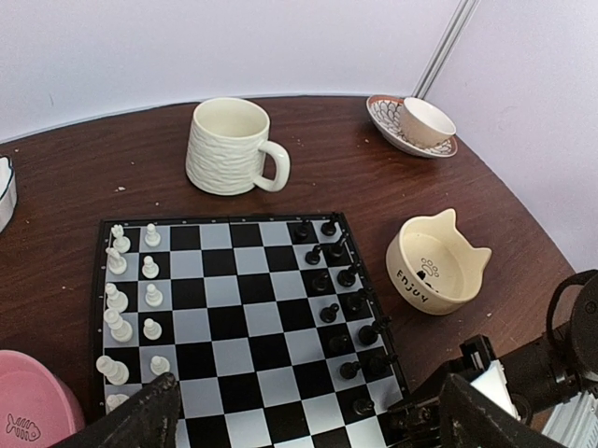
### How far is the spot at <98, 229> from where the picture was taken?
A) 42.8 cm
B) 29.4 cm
B

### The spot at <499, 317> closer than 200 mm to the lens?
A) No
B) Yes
A

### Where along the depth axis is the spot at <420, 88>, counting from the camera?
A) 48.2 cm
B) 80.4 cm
B

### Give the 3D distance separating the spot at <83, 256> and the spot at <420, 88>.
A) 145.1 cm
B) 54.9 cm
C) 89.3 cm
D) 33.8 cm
C

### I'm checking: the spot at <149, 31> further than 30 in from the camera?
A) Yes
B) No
B

